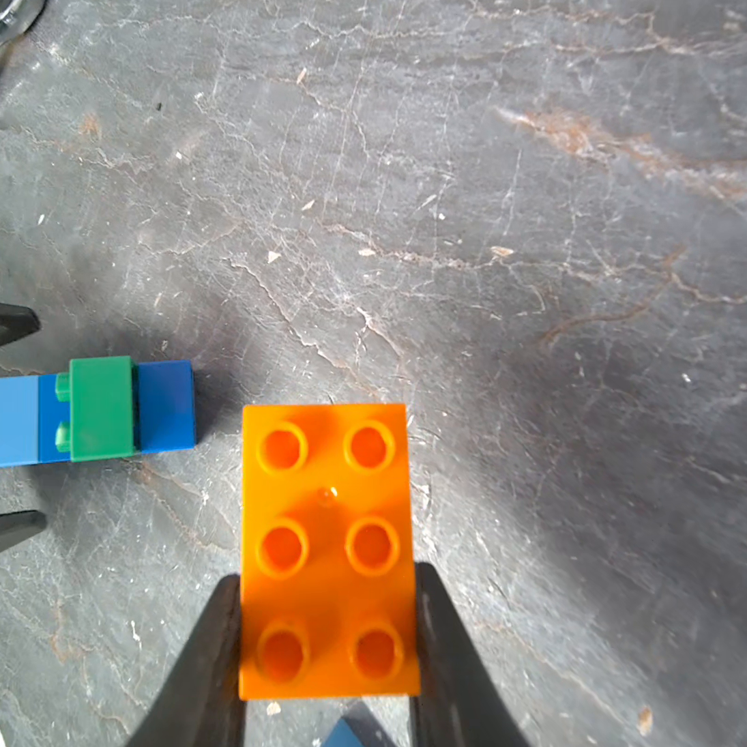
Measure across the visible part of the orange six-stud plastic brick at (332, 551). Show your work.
True size ≈ 3.2 cm
Edges: (242, 553), (413, 550)
Apparent size = sqrt((413 - 242)^2 + (553 - 550)^2) = 171 px
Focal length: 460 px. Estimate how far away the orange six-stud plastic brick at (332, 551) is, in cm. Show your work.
Distance = focal length * true size / apparent size = 460 * 3.2 / 171 = 8.6 cm
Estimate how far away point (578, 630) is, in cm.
13.2
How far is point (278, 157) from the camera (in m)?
0.196
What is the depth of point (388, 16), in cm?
17.8
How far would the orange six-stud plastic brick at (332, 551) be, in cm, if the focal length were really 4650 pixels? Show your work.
Distance = focal length * true size / apparent size = 4650 * 3.2 / 171 = 87.0 cm
